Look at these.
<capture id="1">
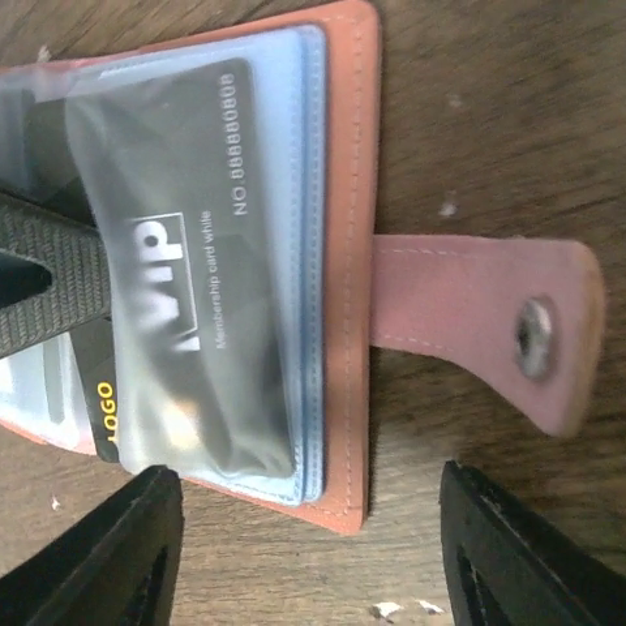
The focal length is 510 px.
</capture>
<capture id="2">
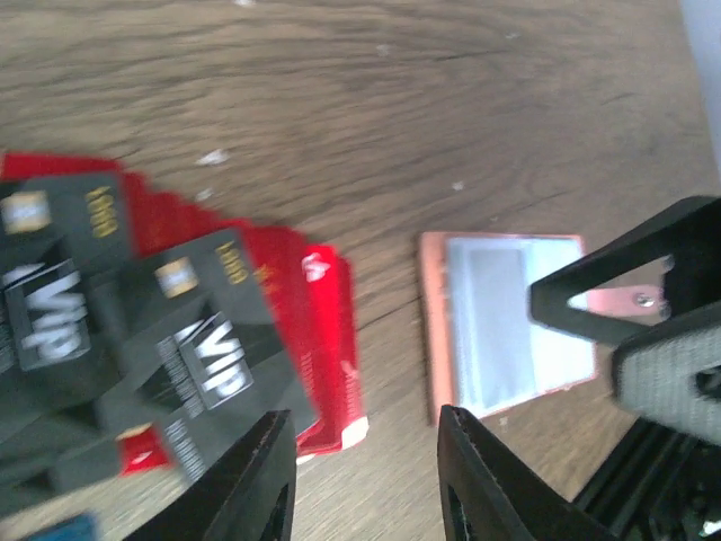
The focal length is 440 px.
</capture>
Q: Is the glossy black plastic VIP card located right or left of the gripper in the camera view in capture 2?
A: left
